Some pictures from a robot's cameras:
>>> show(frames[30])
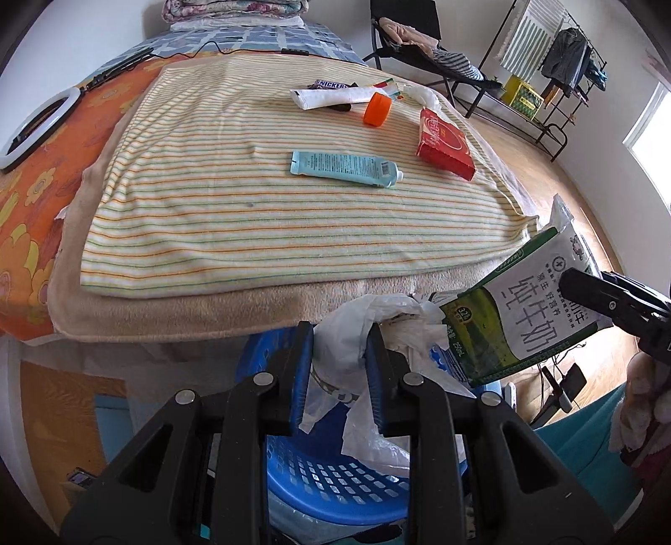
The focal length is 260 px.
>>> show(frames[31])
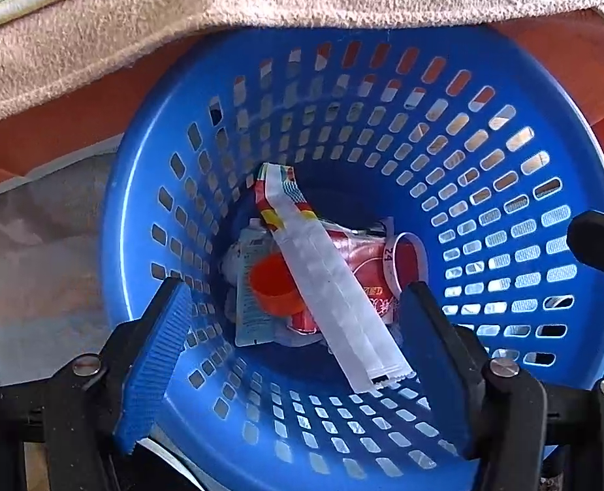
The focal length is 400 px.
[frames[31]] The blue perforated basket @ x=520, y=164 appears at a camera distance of 8.8 in.
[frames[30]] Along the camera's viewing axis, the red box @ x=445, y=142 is 11.0 in out.
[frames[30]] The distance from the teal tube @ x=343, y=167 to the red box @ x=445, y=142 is 6.1 in.
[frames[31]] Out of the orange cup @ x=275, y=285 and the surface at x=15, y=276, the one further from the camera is the surface at x=15, y=276.
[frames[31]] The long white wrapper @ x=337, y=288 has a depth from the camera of 10.1 in.
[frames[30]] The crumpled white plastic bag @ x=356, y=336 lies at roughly 4.2 in from the camera.
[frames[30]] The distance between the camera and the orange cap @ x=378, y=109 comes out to 10.7 in.
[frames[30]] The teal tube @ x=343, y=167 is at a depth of 8.9 in.
